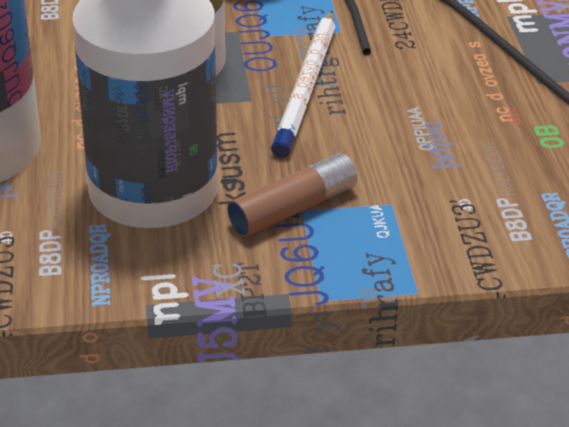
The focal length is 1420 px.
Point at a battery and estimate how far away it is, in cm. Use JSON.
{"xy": [292, 194], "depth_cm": 67.0}
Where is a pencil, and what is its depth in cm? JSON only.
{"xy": [303, 88], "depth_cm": 74.9}
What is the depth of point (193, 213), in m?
0.678
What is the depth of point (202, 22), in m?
0.625
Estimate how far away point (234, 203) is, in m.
0.663
